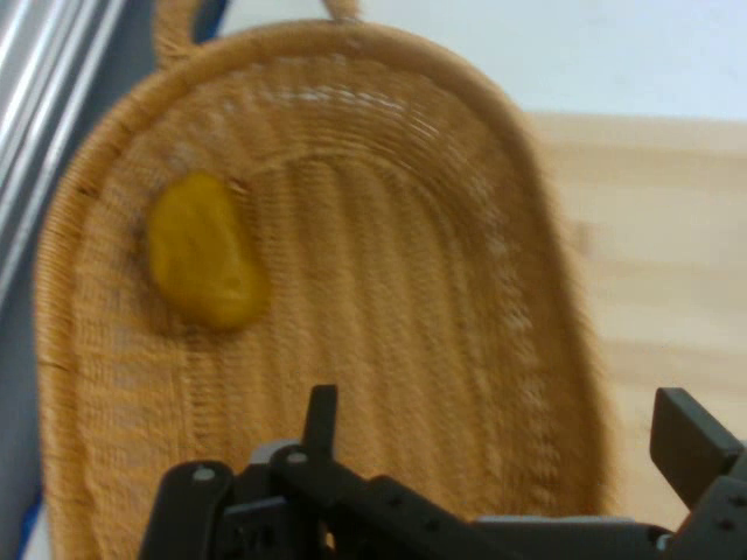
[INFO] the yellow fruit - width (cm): 5.6
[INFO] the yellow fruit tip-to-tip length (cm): 8.5
